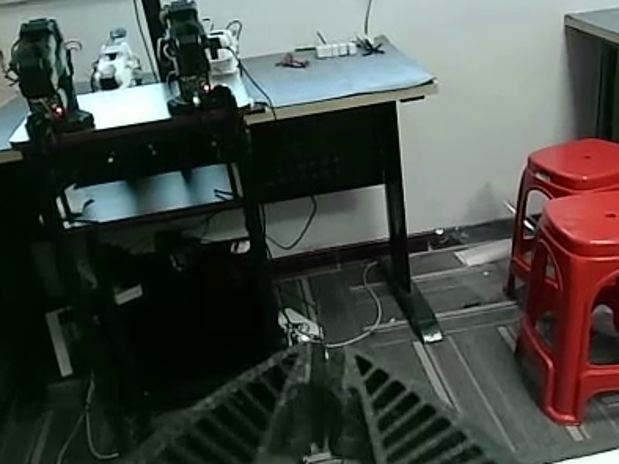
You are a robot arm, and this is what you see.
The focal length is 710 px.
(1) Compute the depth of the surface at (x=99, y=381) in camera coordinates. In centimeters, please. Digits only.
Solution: 155
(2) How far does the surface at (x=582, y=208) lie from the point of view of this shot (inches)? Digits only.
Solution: 63
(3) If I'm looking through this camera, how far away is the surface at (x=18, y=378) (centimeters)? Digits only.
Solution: 196
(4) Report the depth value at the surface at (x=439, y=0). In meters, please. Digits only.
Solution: 2.08
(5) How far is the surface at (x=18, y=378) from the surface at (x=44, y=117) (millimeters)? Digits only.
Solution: 1032
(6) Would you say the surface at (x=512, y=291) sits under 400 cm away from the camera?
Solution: yes
